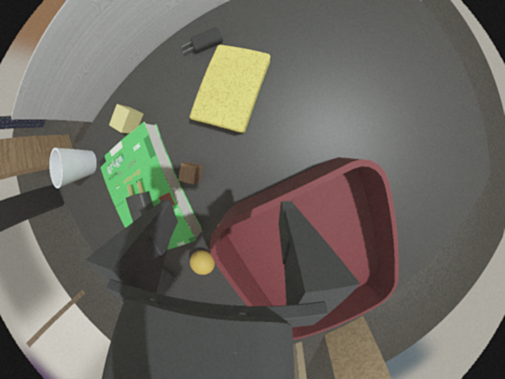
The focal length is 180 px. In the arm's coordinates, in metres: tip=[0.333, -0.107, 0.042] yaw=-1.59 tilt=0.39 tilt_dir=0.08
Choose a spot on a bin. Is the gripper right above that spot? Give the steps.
Bin: at (337, 216)
Where the gripper would land: (245, 180)
Offset right in the image: about 0.136 m
Offset up in the image: about -0.052 m
Image right, in the arm's axes = (cos(yaw), sin(yaw)) = (cos(-1.59), sin(-1.59)) = (-0.019, -1.000)
Image up, in the arm's axes = (-sin(yaw), cos(yaw)) = (1.000, -0.019)
Move = offset right * image right + offset up * image up = 0.136 * (-0.019, -1.000) + (-0.052) * (1.000, -0.019) = (-0.055, -0.135) m
Goal = tip + move = (0.333, -0.107) + (-0.055, -0.135) = (0.278, -0.242) m
Length of the move = sqrt((-0.055)^2 + (-0.135)^2) = 0.146 m
Lined up (within 0.02 m)? 0.146 >= 0.02, so no
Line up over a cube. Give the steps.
Cube: at (190, 173)
Where the gripper would land: (245, 180)
Offset right in the image: about -0.071 m
Offset up in the image: about 0.014 m
Image right, in the arm's axes = (cos(yaw), sin(yaw)) = (cos(-1.59), sin(-1.59)) = (-0.019, -1.000)
Image up, in the arm's axes = (-sin(yaw), cos(yaw)) = (1.000, -0.019)
Move = offset right * image right + offset up * image up = -0.071 * (-0.019, -1.000) + 0.014 * (1.000, -0.019) = (0.015, 0.071) m
Goal = tip + move = (0.333, -0.107) + (0.015, 0.071) = (0.348, -0.036) m
Length of the move = sqrt(0.015^2 + 0.071^2) = 0.073 m
Already lined up (within 0.02 m)? 0.073 >= 0.02, so no
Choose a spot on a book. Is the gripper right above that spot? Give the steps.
Book: at (155, 176)
Where the gripper would land: (245, 180)
Offset right in the image: about -0.124 m
Offset up in the image: about 0.012 m
Image right, in the arm's axes = (cos(yaw), sin(yaw)) = (cos(-1.59), sin(-1.59)) = (-0.019, -1.000)
Image up, in the arm's axes = (-sin(yaw), cos(yaw)) = (1.000, -0.019)
Move = offset right * image right + offset up * image up = -0.124 * (-0.019, -1.000) + 0.012 * (1.000, -0.019) = (0.014, 0.124) m
Goal = tip + move = (0.333, -0.107) + (0.014, 0.124) = (0.347, 0.017) m
Length of the move = sqrt(0.014^2 + 0.124^2) = 0.125 m
Lined up (within 0.02 m)? 0.125 >= 0.02, so no
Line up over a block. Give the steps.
Block: at (125, 118)
Where the gripper would land: (245, 180)
Offset right in the image: about -0.177 m
Offset up in the image: about 0.101 m
Image right, in the arm's axes = (cos(yaw), sin(yaw)) = (cos(-1.59), sin(-1.59)) = (-0.019, -1.000)
Image up, in the arm's axes = (-sin(yaw), cos(yaw)) = (1.000, -0.019)
Move = offset right * image right + offset up * image up = -0.177 * (-0.019, -1.000) + 0.101 * (1.000, -0.019) = (0.104, 0.175) m
Goal = tip + move = (0.333, -0.107) + (0.104, 0.175) = (0.437, 0.068) m
Length of the move = sqrt(0.104^2 + 0.175^2) = 0.204 m
Already lined up (within 0.02 m)? 0.204 >= 0.02, so no
